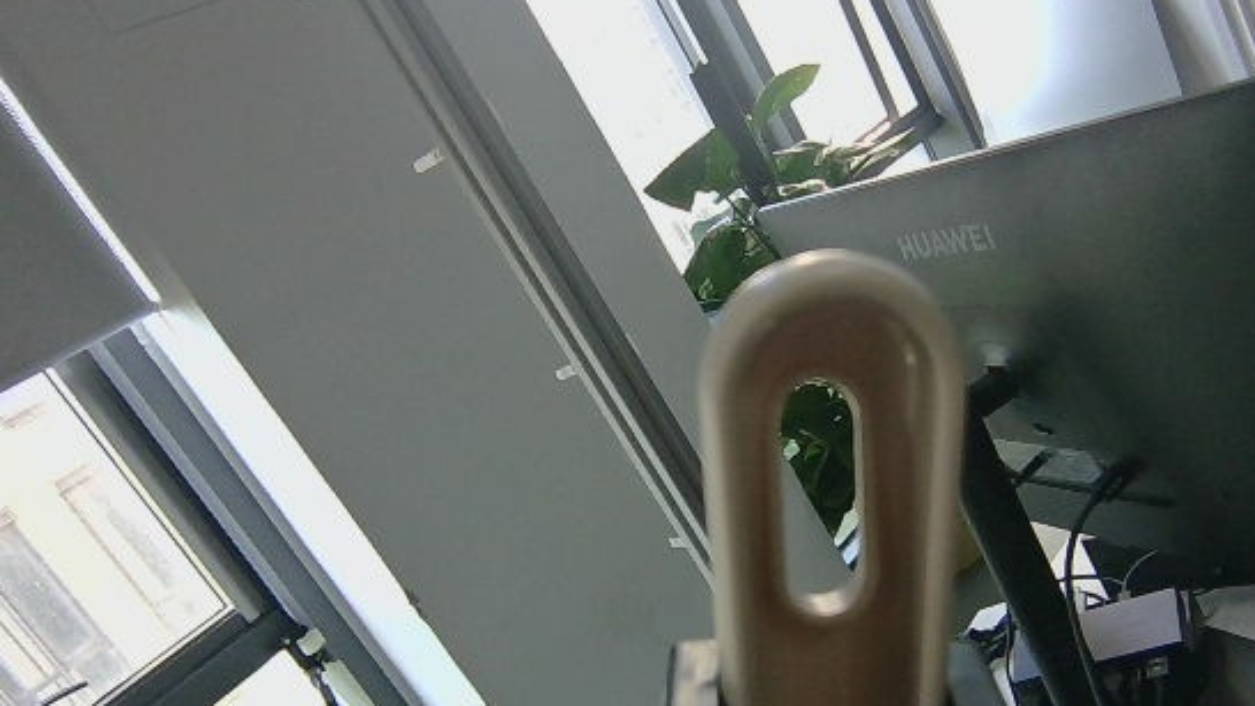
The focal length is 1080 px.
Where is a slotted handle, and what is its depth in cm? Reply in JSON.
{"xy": [830, 674], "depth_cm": 13.5}
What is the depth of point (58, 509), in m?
1.72
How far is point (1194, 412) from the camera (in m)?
0.63
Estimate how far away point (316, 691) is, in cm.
191.6
